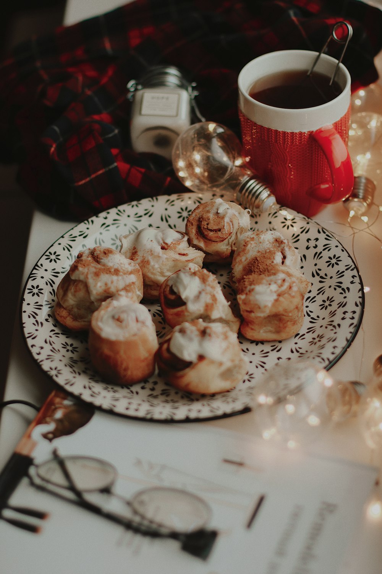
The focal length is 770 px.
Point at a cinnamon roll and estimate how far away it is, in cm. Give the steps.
Pixel: (201, 358)
Opposite edges: (157, 351), (247, 365)
Apparent size = √((247 − 157)² + (365 − 351)²) = 91 px
Physical size ≈ 6.4 cm
Distance = focal length × physical size ÷ apparent size = 770 × 6.4 ÷ 91 = 54.2 cm
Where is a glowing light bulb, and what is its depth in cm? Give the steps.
Pixel: (301, 401)
Opposite edges: (255, 410), (362, 390)
Apparent size = √((362 − 255)² + (410 − 390)²) = 109 px
Physical size ≈ 7.3 cm
Distance = focal length × physical size ÷ apparent size = 770 × 7.3 ÷ 109 = 51.6 cm
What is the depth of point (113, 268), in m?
0.58
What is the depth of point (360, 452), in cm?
52.6
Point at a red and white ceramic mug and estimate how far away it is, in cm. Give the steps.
Pixel: (298, 135)
Opposite edges: (277, 51), (317, 212)
Apparent size = √((317 − 277)² + (212 − 51)²) = 166 px
Physical size ≈ 13.9 cm
Distance = focal length × physical size ÷ apparent size = 770 × 13.9 ÷ 166 = 64.5 cm
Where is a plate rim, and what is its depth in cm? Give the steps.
Pixel: (179, 420)
Opposite edges: (21, 325), (362, 294)
Apparent size = √((362 − 21)² + (325 − 294)²) = 342 px
Physical size ≈ 25.0 cm
Distance = focal length × physical size ÷ apparent size = 770 × 25.0 ÷ 342 = 56.3 cm
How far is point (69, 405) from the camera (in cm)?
55.2
